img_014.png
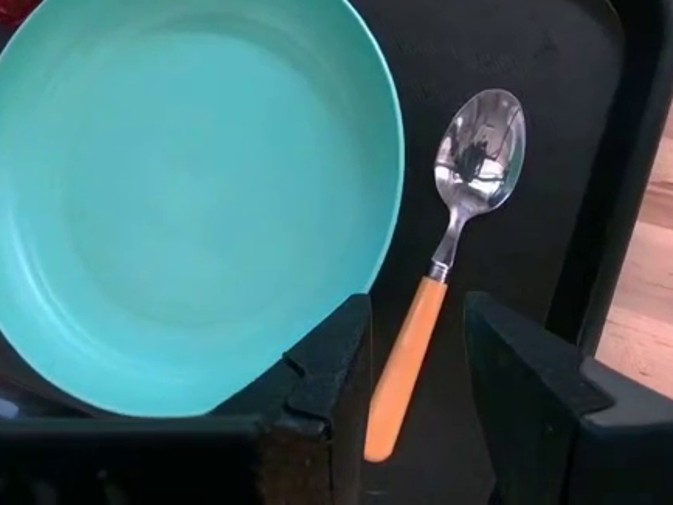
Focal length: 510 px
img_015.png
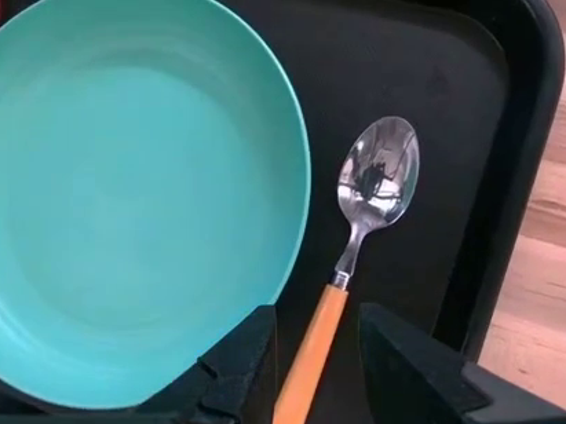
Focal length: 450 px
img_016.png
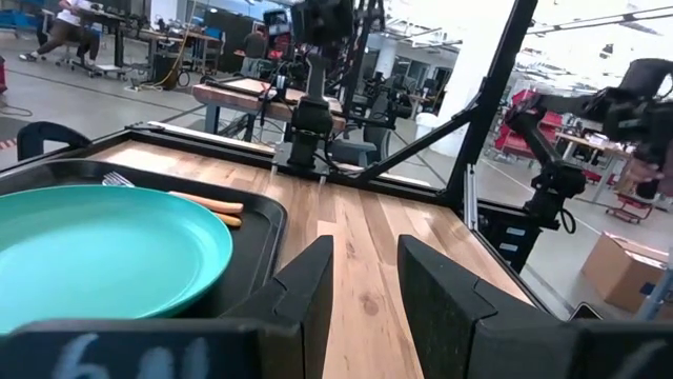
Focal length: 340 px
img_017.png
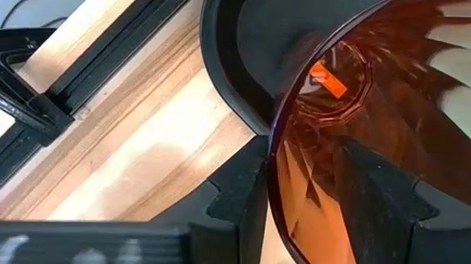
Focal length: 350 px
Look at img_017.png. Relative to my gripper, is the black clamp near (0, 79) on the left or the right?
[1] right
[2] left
2
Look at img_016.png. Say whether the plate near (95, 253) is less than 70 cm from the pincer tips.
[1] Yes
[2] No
1
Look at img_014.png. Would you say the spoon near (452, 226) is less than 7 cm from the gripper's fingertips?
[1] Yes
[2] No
2
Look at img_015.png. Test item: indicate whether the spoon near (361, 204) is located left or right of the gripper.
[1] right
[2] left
1
